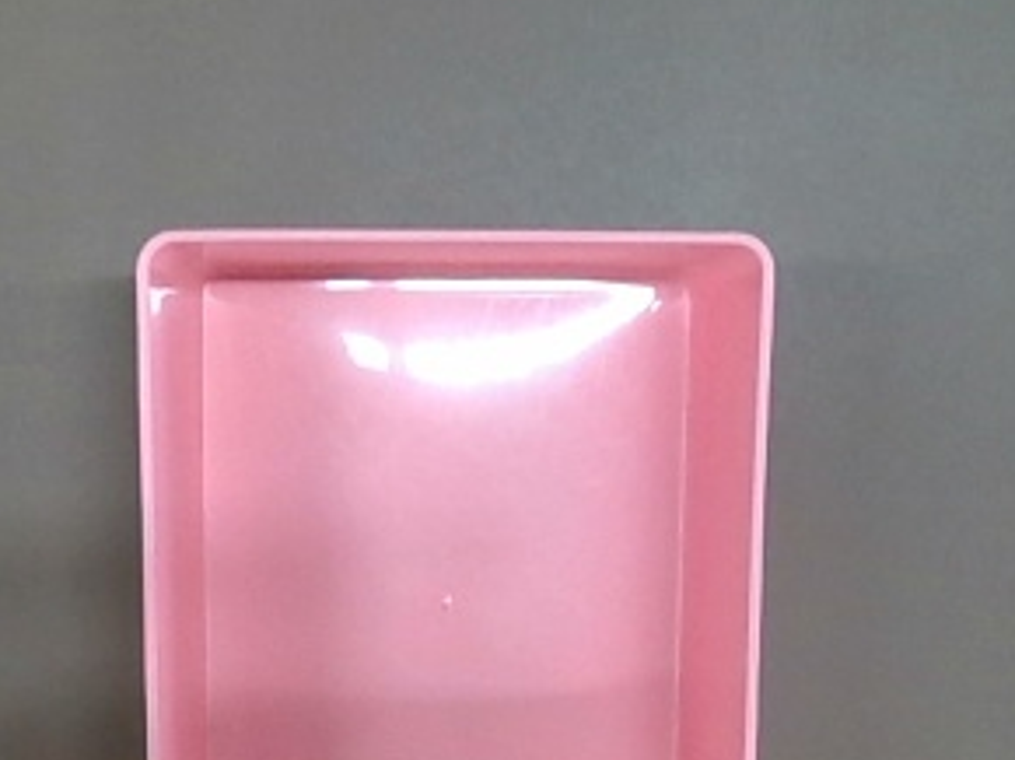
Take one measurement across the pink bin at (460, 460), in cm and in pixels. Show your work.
True span ≈ 24.4 cm
Opposite edges: (148, 635), (757, 635)
Apparent span = 757 - 148 = 609 px
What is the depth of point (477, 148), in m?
0.595
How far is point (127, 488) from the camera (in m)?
0.615
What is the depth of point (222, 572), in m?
0.620
